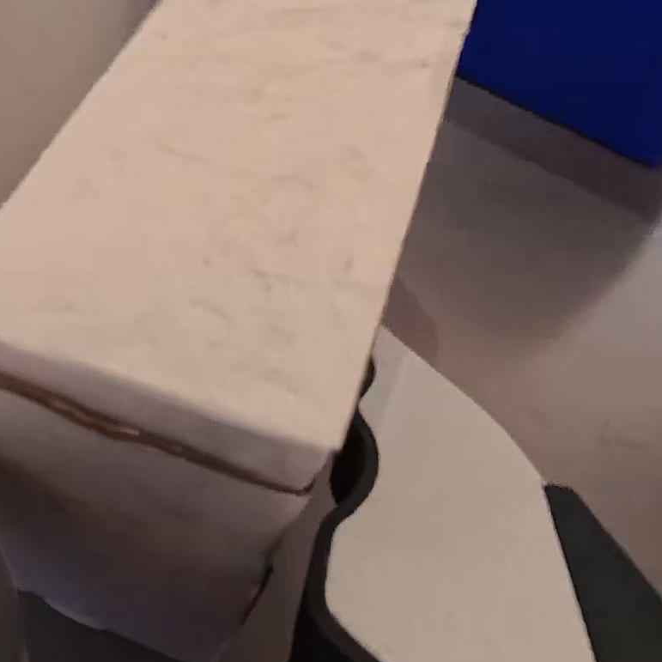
In this image, the depth of pixel column 215, row 377 is roughly 7.4 centimetres.
The depth of pixel column 50, row 288 is 7.8 centimetres.
From the lens, pixel column 377, row 384 is about 11.3 centimetres away.
From pixel column 631, row 355 to pixel column 487, row 286 it is 4.7 centimetres.
Seen from the camera, pixel column 373, row 485 lies at a depth of 9.1 centimetres.
Pixel column 631, row 355 appears at a camera distance of 24.8 centimetres.
As the crow flies, pixel column 377, row 384 to pixel column 50, row 288 is 5.5 centimetres.
Of pixel column 304, row 30 and pixel column 487, row 286, the one sitting further away is pixel column 487, row 286.
